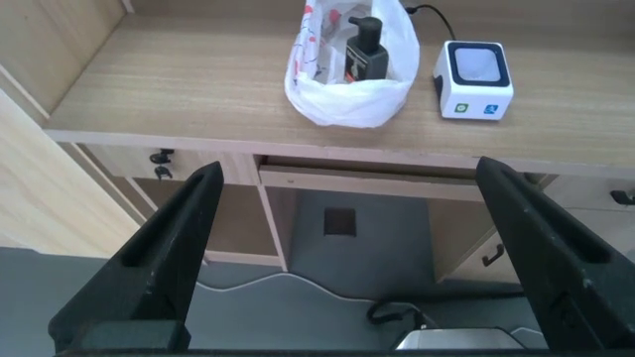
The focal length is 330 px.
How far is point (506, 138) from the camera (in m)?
0.497
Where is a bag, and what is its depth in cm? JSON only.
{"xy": [358, 104], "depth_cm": 44.0}
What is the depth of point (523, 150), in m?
0.486
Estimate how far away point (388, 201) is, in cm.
125.3
